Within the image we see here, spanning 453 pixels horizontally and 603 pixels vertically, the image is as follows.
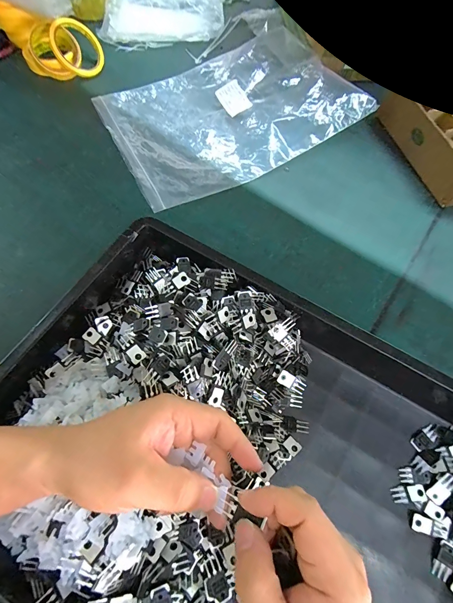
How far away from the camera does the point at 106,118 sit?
54.2 centimetres

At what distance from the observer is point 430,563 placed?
303 mm

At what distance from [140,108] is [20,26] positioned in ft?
1.083

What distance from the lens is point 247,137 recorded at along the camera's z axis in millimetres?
539

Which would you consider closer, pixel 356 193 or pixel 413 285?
pixel 413 285

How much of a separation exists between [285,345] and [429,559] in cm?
25.7

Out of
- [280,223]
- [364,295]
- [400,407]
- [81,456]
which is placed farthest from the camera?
[280,223]

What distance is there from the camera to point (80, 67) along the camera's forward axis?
60.5 cm

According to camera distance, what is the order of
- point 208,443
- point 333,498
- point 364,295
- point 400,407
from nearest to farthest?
1. point 208,443
2. point 333,498
3. point 400,407
4. point 364,295

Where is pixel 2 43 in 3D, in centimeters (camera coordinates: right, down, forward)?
(-48.4, -55.8, 64.3)

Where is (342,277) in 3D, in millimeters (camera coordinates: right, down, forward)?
(173, -36, 445)

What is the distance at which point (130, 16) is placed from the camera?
2.252 ft

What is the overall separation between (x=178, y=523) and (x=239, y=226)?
38.2 centimetres

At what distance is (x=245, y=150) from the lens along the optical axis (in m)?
0.531

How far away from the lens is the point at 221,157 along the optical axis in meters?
0.529

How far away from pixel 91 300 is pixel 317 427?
0.308 meters

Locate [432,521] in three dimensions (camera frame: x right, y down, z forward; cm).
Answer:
(21.7, 23.1, 31.3)

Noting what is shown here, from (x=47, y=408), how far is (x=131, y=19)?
2.804 feet

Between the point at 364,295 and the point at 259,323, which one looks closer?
the point at 259,323

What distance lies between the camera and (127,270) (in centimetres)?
38.6

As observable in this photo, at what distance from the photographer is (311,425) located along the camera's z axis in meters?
0.349

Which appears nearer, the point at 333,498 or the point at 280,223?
the point at 333,498

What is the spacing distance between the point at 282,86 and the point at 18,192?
1.618 feet
